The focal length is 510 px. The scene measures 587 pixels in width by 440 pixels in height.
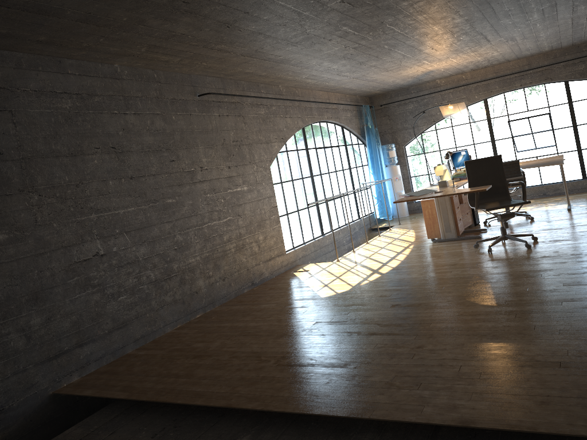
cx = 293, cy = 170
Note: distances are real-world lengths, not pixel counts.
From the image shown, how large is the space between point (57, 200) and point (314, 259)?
4153 mm

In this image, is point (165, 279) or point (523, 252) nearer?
point (165, 279)

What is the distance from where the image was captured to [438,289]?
175 inches

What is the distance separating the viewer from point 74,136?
415 centimetres

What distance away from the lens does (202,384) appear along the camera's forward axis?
3.25 m

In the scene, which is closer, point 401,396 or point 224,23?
point 401,396

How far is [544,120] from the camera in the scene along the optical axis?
19609 millimetres

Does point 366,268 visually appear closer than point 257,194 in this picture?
Yes

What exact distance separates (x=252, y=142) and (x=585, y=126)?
1635cm

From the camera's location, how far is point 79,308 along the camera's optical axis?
3.93 metres

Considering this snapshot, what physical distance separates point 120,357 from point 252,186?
2655 millimetres

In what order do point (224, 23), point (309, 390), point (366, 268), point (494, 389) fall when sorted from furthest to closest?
point (366, 268) > point (224, 23) > point (309, 390) > point (494, 389)

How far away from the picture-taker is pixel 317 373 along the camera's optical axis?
3094 millimetres

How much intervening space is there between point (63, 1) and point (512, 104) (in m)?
21.9

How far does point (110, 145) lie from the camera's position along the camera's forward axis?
14.6ft

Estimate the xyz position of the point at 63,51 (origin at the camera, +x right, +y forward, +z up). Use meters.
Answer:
(-1.83, 4.02, 0.95)

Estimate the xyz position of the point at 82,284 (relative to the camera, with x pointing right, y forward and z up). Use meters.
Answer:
(-1.66, 3.98, -0.90)

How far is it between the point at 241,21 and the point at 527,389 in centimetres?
320

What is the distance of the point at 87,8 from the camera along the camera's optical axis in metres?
3.25

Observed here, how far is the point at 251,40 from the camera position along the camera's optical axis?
468 centimetres

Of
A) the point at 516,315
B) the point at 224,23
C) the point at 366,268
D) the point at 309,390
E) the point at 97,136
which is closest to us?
the point at 309,390

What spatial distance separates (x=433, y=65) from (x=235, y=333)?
5528 mm

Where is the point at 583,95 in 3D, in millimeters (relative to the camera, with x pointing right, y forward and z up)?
(11059, 19273, 2877)
